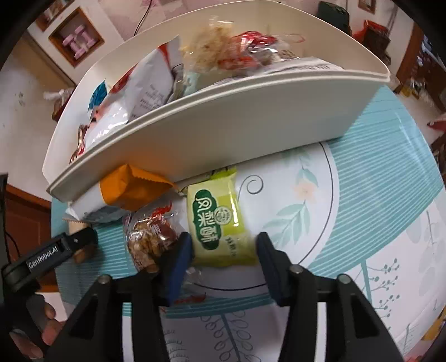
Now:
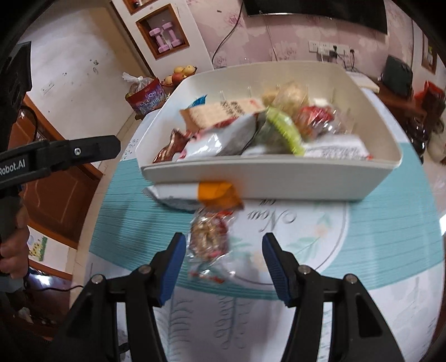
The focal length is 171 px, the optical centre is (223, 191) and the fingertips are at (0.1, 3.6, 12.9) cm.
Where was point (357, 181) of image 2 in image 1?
[338, 104]
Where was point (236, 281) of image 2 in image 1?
[217, 294]
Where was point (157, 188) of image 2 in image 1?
[73, 208]
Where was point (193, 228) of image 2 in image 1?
[129, 245]
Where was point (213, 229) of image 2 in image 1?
[157, 240]
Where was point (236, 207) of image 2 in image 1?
[171, 197]
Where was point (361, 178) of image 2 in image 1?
[343, 98]
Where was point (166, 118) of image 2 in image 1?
[73, 118]
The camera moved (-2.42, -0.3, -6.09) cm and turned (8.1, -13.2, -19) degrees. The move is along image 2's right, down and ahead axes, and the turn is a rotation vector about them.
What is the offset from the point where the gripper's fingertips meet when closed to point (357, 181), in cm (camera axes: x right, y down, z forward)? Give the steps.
Same point in image 1: (338, 104)
Lens distortion: large, but it mostly cancels out here
Corrected for the turn = (338, 104) rotated by (-8.1, 13.2, 19) degrees = (423, 172)
Shift in x = 423 - 357 = 66 px
Pixels from centre = 423 - 223 = 200 px
Depth = (focal length · move right - pixels from centre · move ahead) / shift = (171 · (-2.42) - 200 · (-6.09)) / 66 = (-413.82 - (-1218)) / 66 = 804.18 / 66 = 12.2 cm
Right of the camera ≈ 12.3 cm
Down from the camera ≈ -1.0 cm
From the fingertips = (right, down, depth) - fingertips = (12.3, -1.0, 12.2) - (0.1, 3.6, 12.9) = (12.2, -4.6, -0.7) cm
Between the fingers? no
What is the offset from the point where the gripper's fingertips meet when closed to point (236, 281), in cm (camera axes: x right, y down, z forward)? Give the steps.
Same point in image 1: (217, 294)
Lens distortion: large, but it mostly cancels out here
Corrected for the turn = (217, 294) rotated by (-8.1, 13.2, 19) degrees = (216, 327)
Shift in y = 327 - 281 = 46 px
Pixels from centre = 327 - 191 = 136 px
Depth = (focal length · move down - pixels from centre · move ahead) / shift = (171 · (-0.3) - 136 · (-6.09)) / 46 = (-51.3 - (-828.24)) / 46 = 776.94 / 46 = 16.9 cm
Right of the camera ≈ 1.4 cm
Down from the camera ≈ 9.8 cm
From the fingertips = (right, down, depth) - fingertips = (1.4, 9.8, 16.9) - (0.1, 3.6, 12.9) = (1.3, 6.2, 4.0) cm
Between the fingers? no
